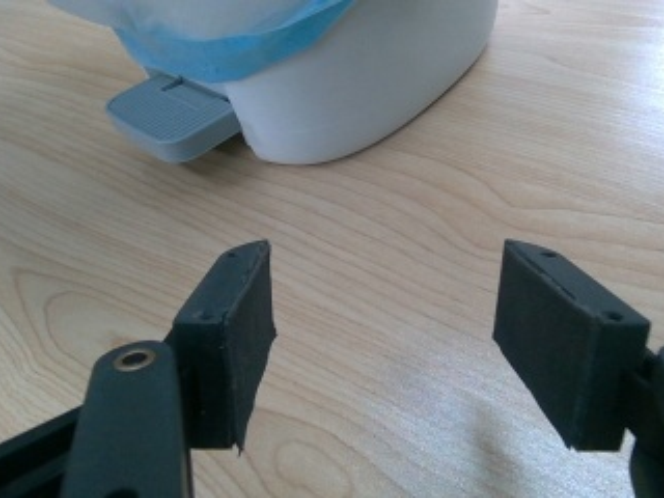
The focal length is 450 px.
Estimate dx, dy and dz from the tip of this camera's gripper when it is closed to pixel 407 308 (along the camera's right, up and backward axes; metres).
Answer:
(0.014, -0.014, -0.043)

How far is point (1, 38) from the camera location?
392 mm

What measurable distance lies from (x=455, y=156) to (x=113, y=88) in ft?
0.752

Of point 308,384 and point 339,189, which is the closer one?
point 308,384

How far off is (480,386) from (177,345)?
0.097 metres

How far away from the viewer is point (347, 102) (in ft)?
0.606

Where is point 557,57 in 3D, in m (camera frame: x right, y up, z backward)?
(0.119, 0.101, -0.232)

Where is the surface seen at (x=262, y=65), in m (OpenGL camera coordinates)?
(-0.025, 0.066, -0.163)

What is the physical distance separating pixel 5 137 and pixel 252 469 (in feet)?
0.869

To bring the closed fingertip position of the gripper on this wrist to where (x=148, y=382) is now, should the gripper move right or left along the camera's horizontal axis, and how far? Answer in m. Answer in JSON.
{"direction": "left", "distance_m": 0.037}

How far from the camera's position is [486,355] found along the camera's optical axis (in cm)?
13.9

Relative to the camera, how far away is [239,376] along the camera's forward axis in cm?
7.4

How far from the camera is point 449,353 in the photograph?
0.465ft

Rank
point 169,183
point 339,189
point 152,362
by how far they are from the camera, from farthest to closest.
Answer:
point 169,183 → point 339,189 → point 152,362

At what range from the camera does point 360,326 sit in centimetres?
15.3

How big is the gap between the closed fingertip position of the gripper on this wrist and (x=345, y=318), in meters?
0.048

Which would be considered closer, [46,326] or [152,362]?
[152,362]

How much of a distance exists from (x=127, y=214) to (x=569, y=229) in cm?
18.9

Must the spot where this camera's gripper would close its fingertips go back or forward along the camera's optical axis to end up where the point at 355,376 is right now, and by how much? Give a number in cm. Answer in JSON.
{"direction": "forward", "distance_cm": 3.0}

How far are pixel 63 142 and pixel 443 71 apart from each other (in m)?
0.215

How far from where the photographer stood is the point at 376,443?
0.422 ft

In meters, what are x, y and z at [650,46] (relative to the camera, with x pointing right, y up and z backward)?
(0.164, 0.104, -0.225)

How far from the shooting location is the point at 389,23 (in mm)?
171

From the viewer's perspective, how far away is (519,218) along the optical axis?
0.170 meters

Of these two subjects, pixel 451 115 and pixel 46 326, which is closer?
pixel 46 326

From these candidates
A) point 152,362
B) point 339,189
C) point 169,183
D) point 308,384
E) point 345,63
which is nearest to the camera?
point 152,362

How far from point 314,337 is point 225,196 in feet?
0.289
